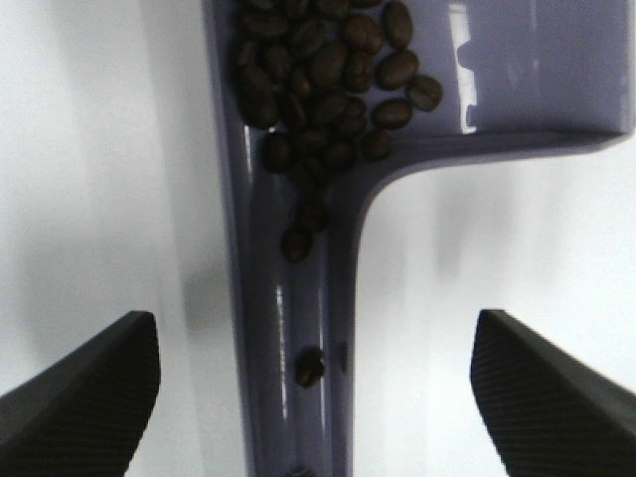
Input: From where the camera is, is the coffee bean at pixel (328, 79) the more distant one compared to the surface at (287, 350)? Return a boolean.
Output: False
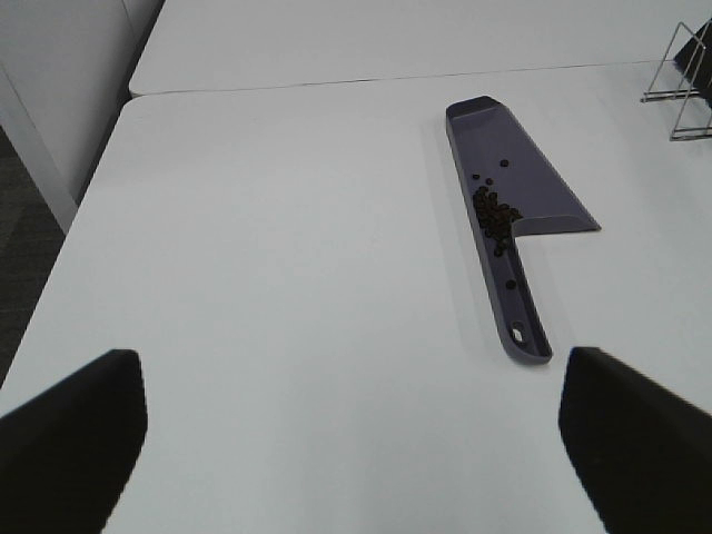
Input: From where the camera is, is the surface at (617, 87) the more distant one compared to the dustpan at pixel (524, 189)? Return a boolean.
Output: True
